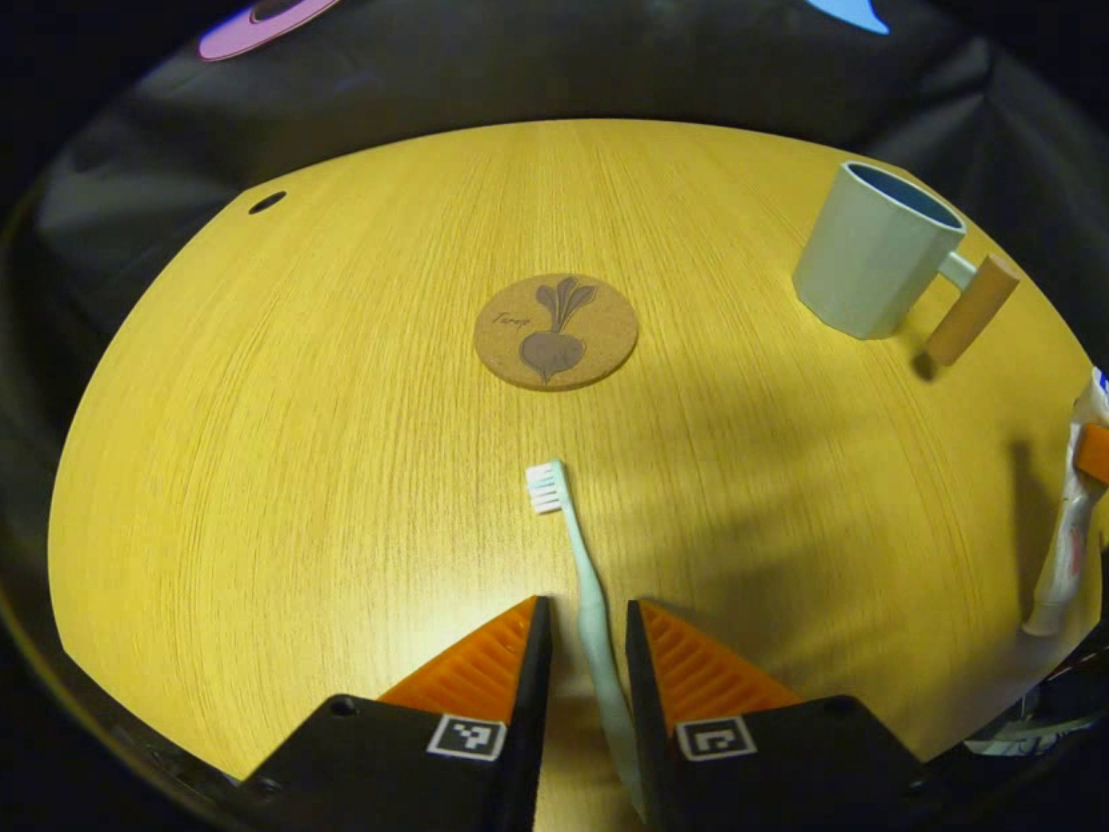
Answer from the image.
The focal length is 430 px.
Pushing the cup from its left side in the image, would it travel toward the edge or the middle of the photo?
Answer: the edge
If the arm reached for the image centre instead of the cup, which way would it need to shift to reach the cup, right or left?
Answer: right
